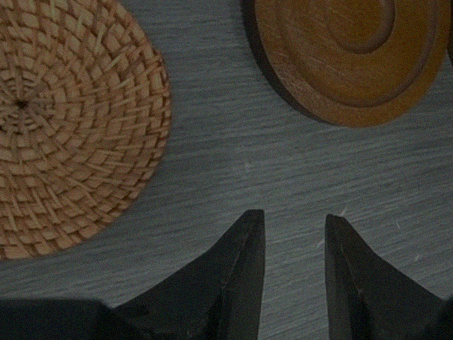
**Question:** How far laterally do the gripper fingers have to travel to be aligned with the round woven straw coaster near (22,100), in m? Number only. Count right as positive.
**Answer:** -0.095

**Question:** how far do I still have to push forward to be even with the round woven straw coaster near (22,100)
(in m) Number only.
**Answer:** 0.042

